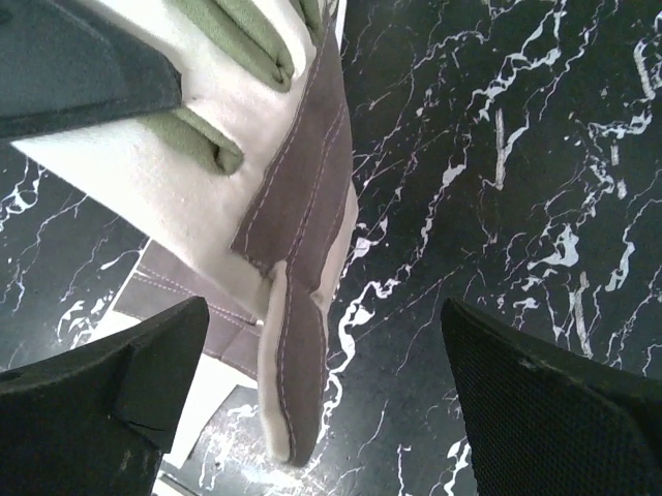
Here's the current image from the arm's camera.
How far does pixel (444, 204) lie from the point of view of this shot? Round it. Tell me briefly.
The depth is 15 in.
How far is pixel (592, 291) from me, looking through this camera? Round it. Tell me briefly.
About 14 in.
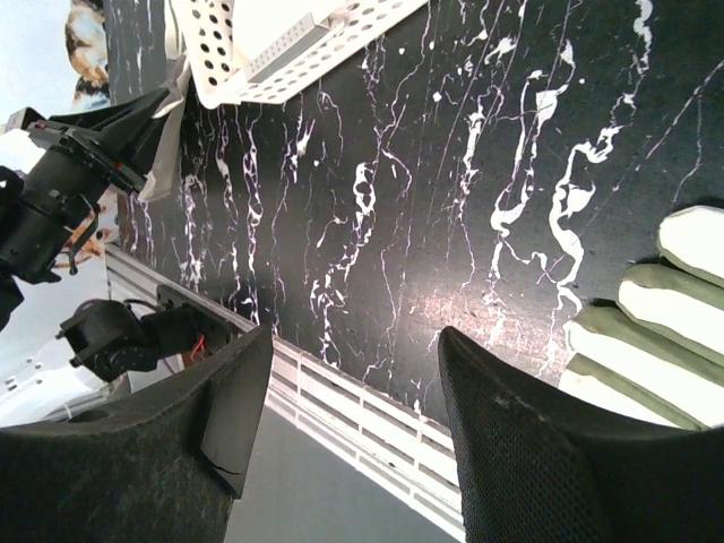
How far does pixel (295, 269) lie from the point of view of this shot? Round it. Tell me briefly.
The depth is 18 in.
How far is pixel (638, 232) from me, looking through this camera? Round it. Tell me briefly.
About 10 in.
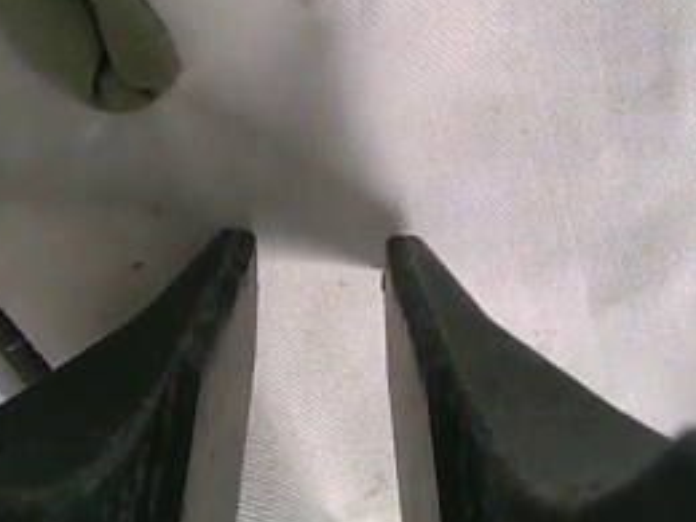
How far does pixel (266, 159) lie from the point of view of this shot? Round it. Tell me briefly.
The depth is 5 in.
How far is pixel (231, 36) from me, looking through this camera? Round it. Tell me briefly.
About 4 in.
